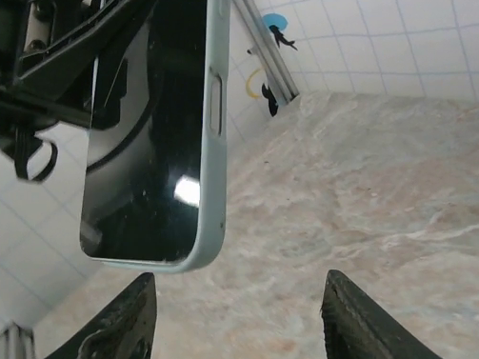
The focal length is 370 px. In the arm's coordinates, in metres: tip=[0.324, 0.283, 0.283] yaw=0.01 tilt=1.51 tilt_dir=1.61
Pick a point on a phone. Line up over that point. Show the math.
Phone: pixel (154, 191)
Going straight down, the gripper lands: below the picture
Error right in the picture ~ -0.023 m
Error up in the picture ~ 0.037 m
Picture right, in the arm's axes = (cos(yaw), sin(yaw)) = (cos(0.01), sin(0.01)) = (1.000, 0.010)
Picture up, in the arm's axes = (-sin(yaw), cos(yaw)) = (-0.010, 1.000)
Move = error right * picture right + error up * picture up = -0.023 * (1.000, 0.010) + 0.037 * (-0.010, 1.000) = (-0.023, 0.037) m
Goal = tip + move = (0.324, 0.283) + (-0.023, 0.037) = (0.301, 0.320) m
Distance to move = sqrt((-0.023)**2 + 0.037**2) = 0.044 m
Lined up already (within 0.02 m)? 0.044 >= 0.02, so no
